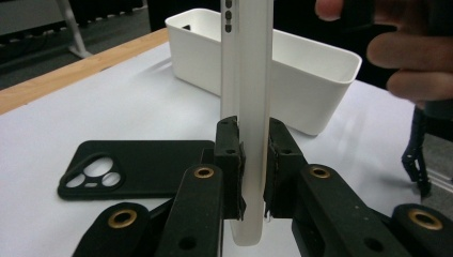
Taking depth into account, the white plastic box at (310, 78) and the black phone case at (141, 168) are 8.6 in apart.
